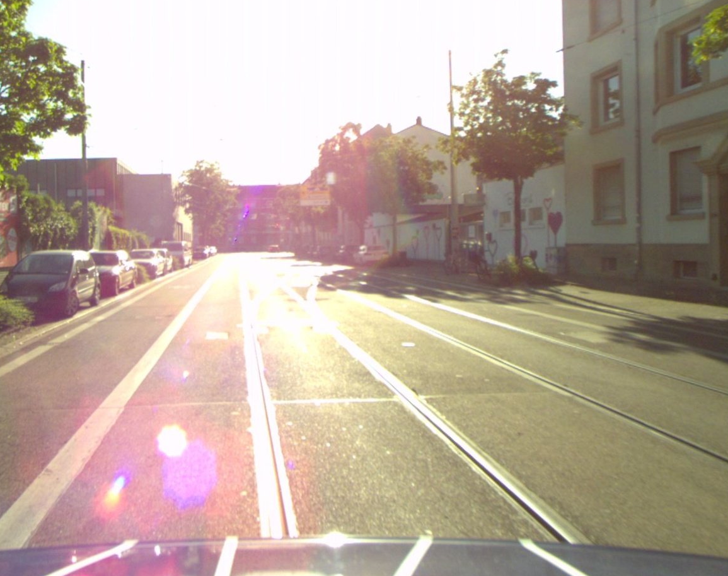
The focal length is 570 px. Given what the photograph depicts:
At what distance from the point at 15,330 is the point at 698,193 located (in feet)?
56.2

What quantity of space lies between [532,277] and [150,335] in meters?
14.3

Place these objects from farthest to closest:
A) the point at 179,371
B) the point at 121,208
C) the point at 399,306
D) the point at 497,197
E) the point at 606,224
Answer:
the point at 121,208, the point at 497,197, the point at 606,224, the point at 399,306, the point at 179,371

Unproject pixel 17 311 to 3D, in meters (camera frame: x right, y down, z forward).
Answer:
(-7.09, 0.54, 10.53)

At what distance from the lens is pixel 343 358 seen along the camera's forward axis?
8.72 metres

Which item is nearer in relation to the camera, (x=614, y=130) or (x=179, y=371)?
(x=179, y=371)

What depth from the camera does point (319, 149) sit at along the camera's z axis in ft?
145

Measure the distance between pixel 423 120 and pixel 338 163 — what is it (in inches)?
754

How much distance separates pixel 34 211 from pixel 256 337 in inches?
532

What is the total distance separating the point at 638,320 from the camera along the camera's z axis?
14.1 m

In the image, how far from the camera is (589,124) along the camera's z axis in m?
21.9

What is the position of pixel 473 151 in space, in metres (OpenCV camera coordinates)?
(3.70, -5.11, 22.44)

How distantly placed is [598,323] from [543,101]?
339 inches

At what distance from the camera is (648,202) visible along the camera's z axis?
19.4 meters

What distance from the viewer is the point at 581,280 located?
22.8m

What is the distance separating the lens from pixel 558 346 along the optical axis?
33.0ft

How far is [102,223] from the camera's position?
29620 mm

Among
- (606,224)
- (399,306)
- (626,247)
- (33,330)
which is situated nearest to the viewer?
(33,330)

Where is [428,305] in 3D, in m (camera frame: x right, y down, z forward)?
(1.48, 0.41, 16.11)

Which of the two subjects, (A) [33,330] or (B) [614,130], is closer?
(A) [33,330]

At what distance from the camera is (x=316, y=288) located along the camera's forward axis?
2113 cm

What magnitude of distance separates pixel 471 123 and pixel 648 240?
662 centimetres

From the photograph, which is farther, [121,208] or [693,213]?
[121,208]
